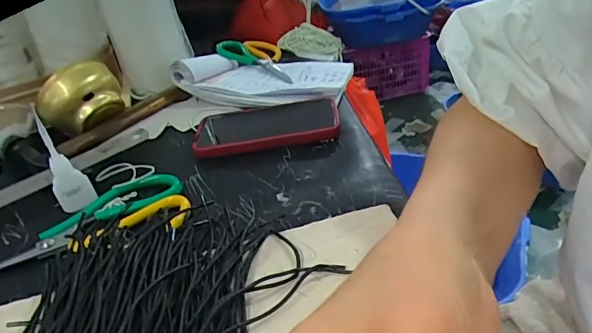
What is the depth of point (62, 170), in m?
0.407
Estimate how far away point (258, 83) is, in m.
0.586
